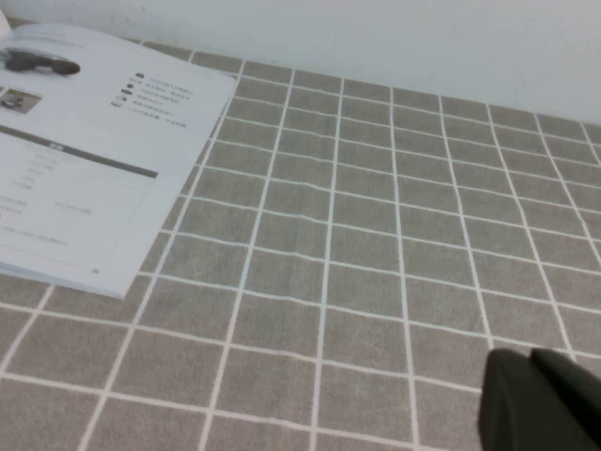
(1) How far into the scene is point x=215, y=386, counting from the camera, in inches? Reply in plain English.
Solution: Point x=215, y=386 appears at a camera distance of 10.8 inches.
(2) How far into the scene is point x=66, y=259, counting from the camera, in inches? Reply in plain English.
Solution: Point x=66, y=259 appears at a camera distance of 12.5 inches.
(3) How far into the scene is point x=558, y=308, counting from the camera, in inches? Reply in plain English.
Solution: Point x=558, y=308 appears at a camera distance of 14.5 inches.
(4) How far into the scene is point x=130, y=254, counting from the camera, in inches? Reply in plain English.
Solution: Point x=130, y=254 appears at a camera distance of 13.1 inches.
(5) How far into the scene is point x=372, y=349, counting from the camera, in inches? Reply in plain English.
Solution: Point x=372, y=349 appears at a camera distance of 12.2 inches.
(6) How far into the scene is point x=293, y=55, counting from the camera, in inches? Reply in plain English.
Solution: Point x=293, y=55 appears at a camera distance of 22.1 inches.
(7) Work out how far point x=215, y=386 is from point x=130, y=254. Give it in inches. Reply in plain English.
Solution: Taking depth into account, point x=215, y=386 and point x=130, y=254 are 4.0 inches apart.
